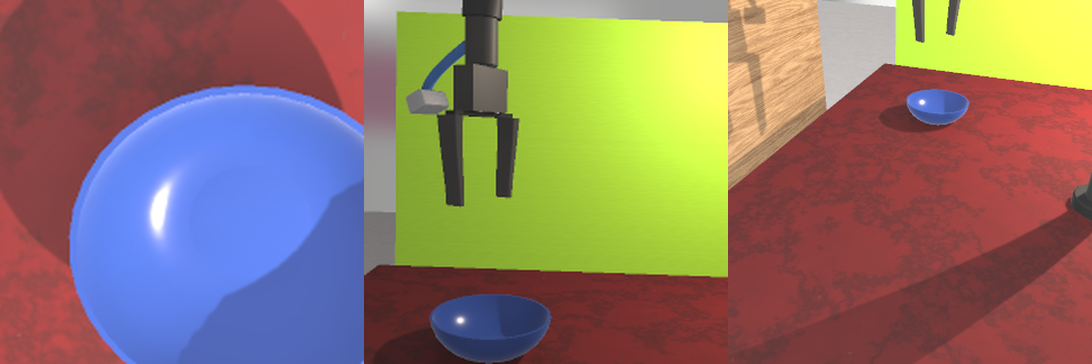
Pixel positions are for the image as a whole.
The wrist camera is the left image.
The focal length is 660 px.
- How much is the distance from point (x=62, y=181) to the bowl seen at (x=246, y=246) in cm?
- roughly 9.3cm
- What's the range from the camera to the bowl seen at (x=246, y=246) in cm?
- 32.0cm.
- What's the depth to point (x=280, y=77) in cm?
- 29.6cm.
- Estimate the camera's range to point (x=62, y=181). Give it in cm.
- I'd estimate 32.5cm.
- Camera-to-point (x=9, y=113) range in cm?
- Looks like 31.8cm.
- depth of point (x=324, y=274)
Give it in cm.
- The camera is 31.6cm from point (x=324, y=274).
